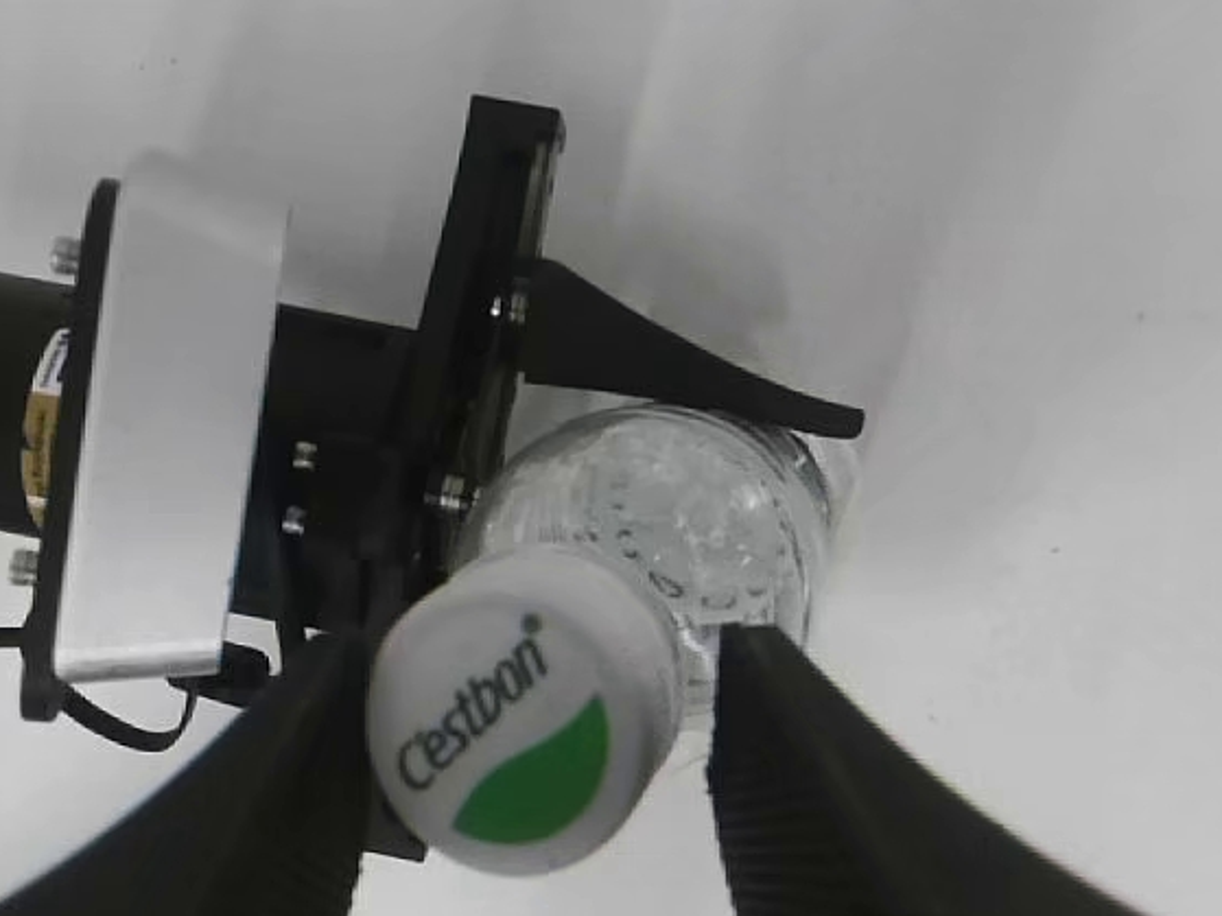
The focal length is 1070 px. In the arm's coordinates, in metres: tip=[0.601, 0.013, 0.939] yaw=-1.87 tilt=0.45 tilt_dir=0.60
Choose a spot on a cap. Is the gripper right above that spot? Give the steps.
Cap: at (517, 735)
Where the gripper would land: (544, 710)
Error right in the image ≈ 0.002 m
Error up in the image ≈ 0.003 m
Image right, in the arm's axes = (cos(yaw), sin(yaw)) = (cos(-1.87), sin(-1.87)) = (-0.295, -0.956)
Image up, in the arm's axes = (-sin(yaw), cos(yaw)) = (0.956, -0.295)
Move = error right · image right + error up · image up = 0.002 · (-0.295, -0.956) + 0.003 · (0.956, -0.295) = (0.002, -0.003) m
New position = tip + move = (0.601, 0.013) + (0.002, -0.003) = (0.603, 0.010) m
Distance to move = √(0.002² + (-0.003)²) = 0.004 m
Lined up (within 0.02 m)? 0.004 < 0.02, so yes
